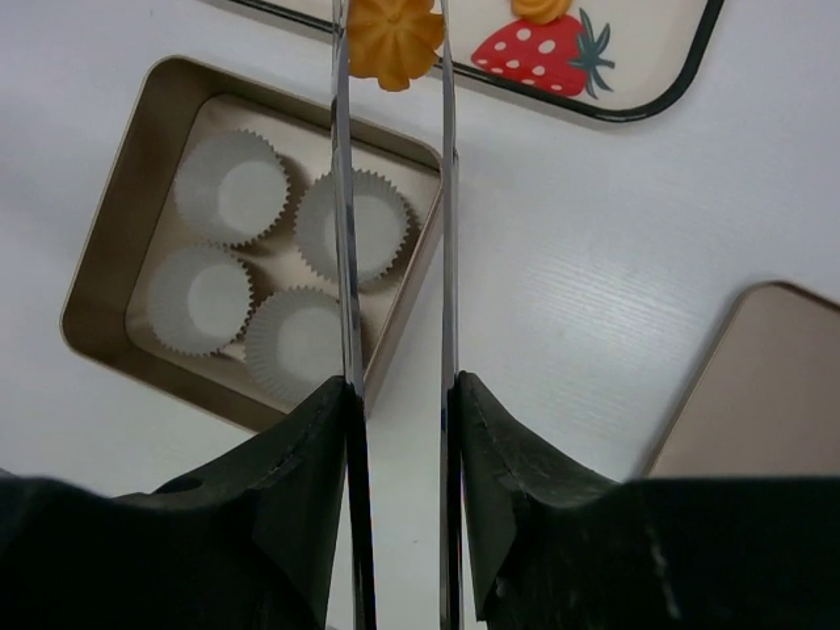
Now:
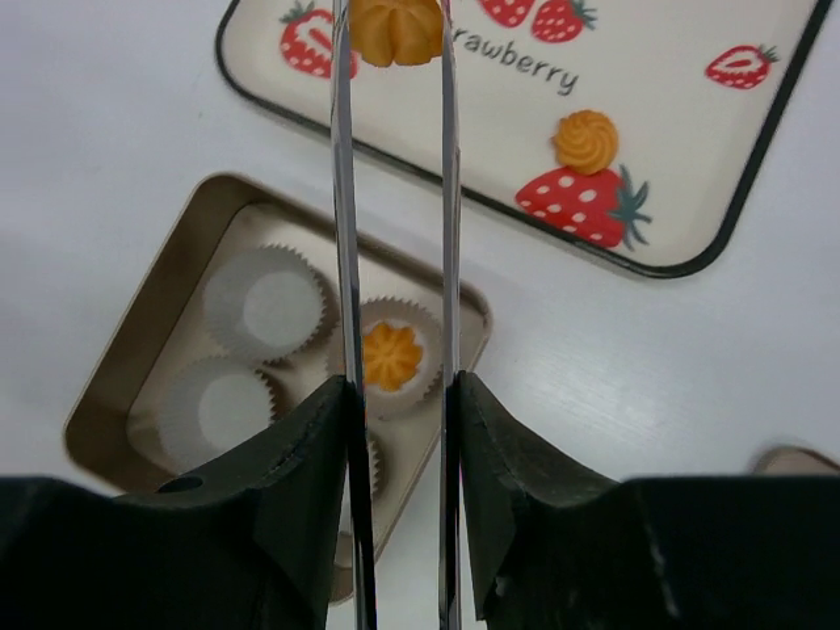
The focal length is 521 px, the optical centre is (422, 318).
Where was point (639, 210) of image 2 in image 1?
[602, 55]
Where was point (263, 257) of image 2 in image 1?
[229, 145]
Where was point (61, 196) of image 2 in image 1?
[30, 111]
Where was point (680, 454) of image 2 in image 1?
[654, 300]
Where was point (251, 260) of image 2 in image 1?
[216, 150]
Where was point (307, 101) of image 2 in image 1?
out of view
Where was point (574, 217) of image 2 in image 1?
[533, 70]
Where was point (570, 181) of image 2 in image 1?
[528, 34]
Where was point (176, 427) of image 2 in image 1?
[167, 317]
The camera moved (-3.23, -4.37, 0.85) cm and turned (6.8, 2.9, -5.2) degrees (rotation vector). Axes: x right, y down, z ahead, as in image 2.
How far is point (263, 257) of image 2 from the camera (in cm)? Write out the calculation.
In image 1: (229, 145)
Lens distortion: small
Corrected for the turn = (229, 145) rotated by (-6.8, -2.9, 5.2) degrees = (219, 191)
Disparity in y = 191 − 257 = -66 px
Pixels from centre = 191 − 318 = -127 px
Depth = (focal length × move down − pixels from centre × move ahead) / disparity = (521 × (-4.37) − (-127) × 0.85) / (-66) = (-2276.77 − (-107.95)) / (-66) = -2168.82 / (-66) = 32.9 cm
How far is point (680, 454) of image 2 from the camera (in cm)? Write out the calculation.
In image 1: (654, 300)
Lens distortion: small
Corrected for the turn = (654, 300) rotated by (-6.8, -2.9, 5.2) degrees = (622, 381)
Disparity in y = 381 − 454 = -73 px
Pixels from centre = 381 − 318 = 63 px
Depth = (focal length × move down − pixels from centre × move ahead) / disparity = (521 × (-4.37) − 63 × 0.85) / (-73) = (-2276.77 − 53.55) / (-73) = -2330.32 / (-73) = 31.9 cm
